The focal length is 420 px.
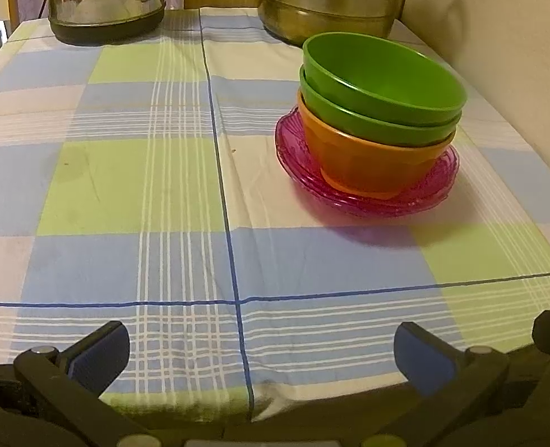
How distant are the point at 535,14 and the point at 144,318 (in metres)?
0.655

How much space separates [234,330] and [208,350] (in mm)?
26

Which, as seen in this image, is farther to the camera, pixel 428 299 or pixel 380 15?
pixel 380 15

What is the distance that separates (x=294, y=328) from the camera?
300 millimetres

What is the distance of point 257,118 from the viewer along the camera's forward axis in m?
0.500

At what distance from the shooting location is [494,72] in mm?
611

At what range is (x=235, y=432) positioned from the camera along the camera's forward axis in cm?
26.1

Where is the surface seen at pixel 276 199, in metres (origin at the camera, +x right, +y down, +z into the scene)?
(0.001, -0.023, 0.397)

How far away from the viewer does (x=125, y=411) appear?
9.53 inches

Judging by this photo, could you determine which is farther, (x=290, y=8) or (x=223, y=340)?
(x=290, y=8)

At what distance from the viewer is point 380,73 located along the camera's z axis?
39.1cm

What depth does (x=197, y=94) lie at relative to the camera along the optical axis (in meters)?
0.528

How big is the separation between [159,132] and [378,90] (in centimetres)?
24.6

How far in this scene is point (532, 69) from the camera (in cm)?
52.0

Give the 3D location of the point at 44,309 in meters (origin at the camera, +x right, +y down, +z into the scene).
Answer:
(-0.176, 0.066, 0.281)

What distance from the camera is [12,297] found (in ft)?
0.927

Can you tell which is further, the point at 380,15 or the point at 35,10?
the point at 35,10

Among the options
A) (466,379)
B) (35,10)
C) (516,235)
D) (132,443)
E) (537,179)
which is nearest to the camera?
(132,443)

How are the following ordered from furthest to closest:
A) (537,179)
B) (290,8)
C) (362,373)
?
(290,8)
(537,179)
(362,373)

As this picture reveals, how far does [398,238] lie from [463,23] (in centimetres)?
54.0

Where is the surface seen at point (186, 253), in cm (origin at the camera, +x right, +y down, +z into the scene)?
(-7.2, 2.5, 34.0)

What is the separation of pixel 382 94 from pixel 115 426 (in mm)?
396

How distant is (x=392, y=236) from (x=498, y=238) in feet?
0.406
